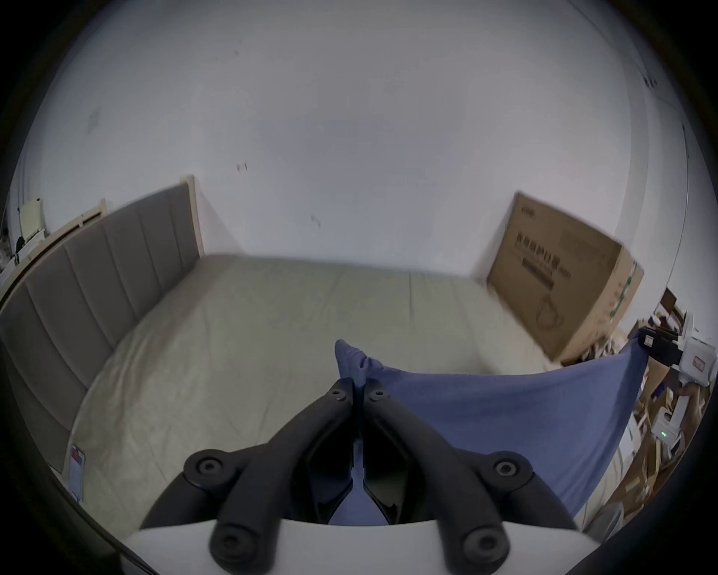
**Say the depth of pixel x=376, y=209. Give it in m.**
Approx. 0.84 m.

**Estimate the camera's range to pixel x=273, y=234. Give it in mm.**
Approx. 880 mm.

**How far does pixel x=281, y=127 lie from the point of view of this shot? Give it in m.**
Approx. 0.63 m.

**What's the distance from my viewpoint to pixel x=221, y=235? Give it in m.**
Approx. 0.86 m.

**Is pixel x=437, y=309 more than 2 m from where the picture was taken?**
No.

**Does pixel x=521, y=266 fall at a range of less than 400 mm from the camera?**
No.

